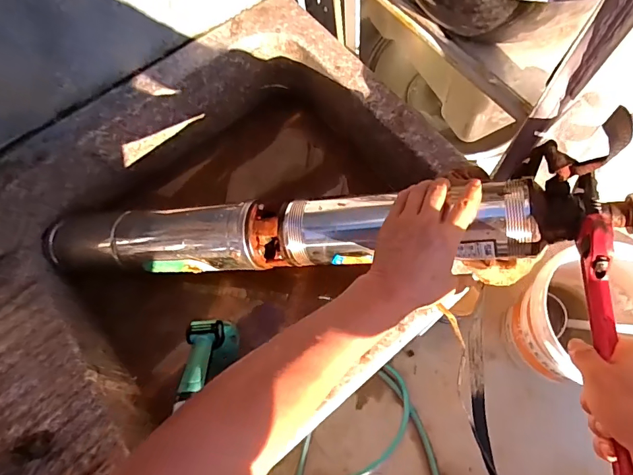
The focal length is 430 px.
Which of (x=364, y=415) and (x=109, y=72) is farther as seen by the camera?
(x=364, y=415)

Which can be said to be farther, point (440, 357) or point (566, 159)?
point (440, 357)

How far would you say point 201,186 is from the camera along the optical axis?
0.845m

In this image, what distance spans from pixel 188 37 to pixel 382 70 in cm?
32.1

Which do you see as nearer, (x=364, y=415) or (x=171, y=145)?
(x=171, y=145)

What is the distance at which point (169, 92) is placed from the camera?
63.3cm

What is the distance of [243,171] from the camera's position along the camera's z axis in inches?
40.82

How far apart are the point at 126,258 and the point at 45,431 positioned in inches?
8.35

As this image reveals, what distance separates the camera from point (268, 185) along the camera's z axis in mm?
1096

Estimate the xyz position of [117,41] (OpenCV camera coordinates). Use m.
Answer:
(-0.256, -0.257, 0.589)

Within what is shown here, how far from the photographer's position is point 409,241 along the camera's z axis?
403mm

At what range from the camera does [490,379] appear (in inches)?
41.52

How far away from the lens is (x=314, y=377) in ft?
1.020

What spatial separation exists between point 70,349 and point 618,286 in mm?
1073

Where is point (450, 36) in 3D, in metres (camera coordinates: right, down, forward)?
(0.157, -0.234, 0.480)

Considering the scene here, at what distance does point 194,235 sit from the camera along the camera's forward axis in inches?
22.31

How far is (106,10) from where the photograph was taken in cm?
55.2

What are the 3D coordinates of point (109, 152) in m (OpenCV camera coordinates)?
(-0.286, -0.121, 0.637)

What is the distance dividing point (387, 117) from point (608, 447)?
43.9 centimetres

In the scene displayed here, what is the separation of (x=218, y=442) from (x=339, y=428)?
826 mm

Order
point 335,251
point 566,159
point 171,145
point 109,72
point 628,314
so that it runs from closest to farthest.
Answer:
point 566,159
point 335,251
point 109,72
point 171,145
point 628,314

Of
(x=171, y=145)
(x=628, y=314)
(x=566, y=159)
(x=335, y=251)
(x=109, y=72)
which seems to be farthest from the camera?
(x=628, y=314)

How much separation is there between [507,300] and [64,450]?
0.940 metres
